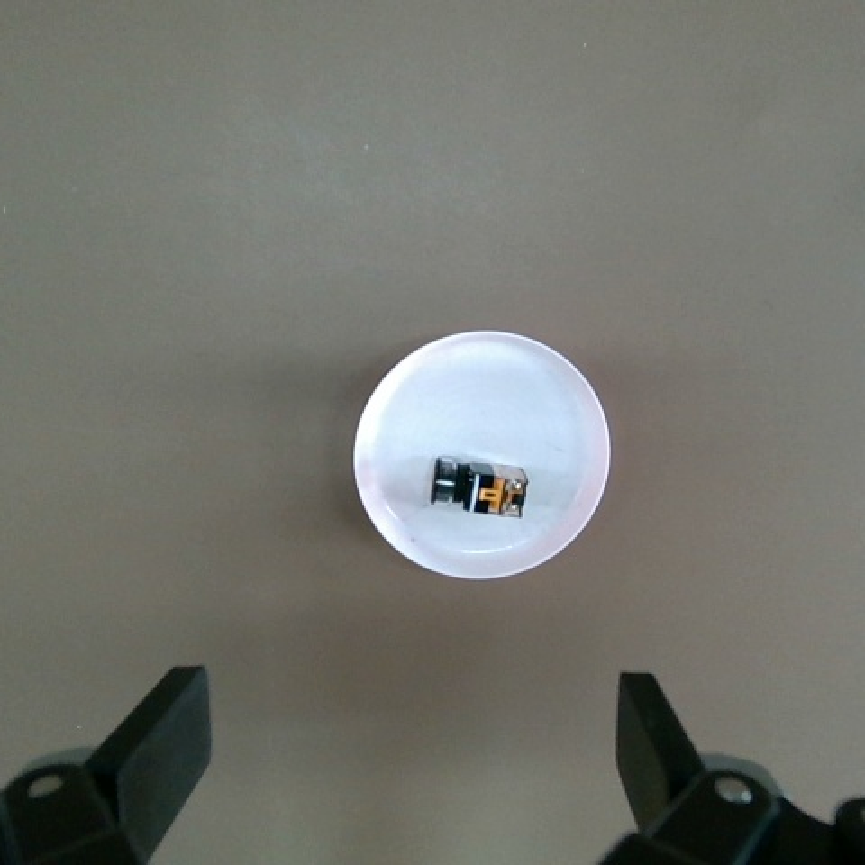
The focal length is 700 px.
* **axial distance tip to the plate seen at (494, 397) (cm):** 35.1
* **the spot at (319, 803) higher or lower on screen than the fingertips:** lower
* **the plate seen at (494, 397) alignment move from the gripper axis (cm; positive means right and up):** +3.5, +4.7
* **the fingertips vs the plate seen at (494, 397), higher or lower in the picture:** lower
